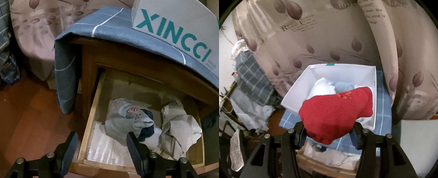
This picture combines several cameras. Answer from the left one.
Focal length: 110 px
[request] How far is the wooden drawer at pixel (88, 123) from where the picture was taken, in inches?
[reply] 8.2 in
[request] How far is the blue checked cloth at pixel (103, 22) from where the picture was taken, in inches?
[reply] 6.3 in
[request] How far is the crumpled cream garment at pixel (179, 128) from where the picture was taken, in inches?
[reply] 7.8 in
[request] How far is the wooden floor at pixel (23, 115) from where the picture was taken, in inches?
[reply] 19.0 in
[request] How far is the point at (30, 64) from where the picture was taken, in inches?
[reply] 23.0 in
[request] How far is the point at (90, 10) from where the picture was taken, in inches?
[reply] 16.9 in
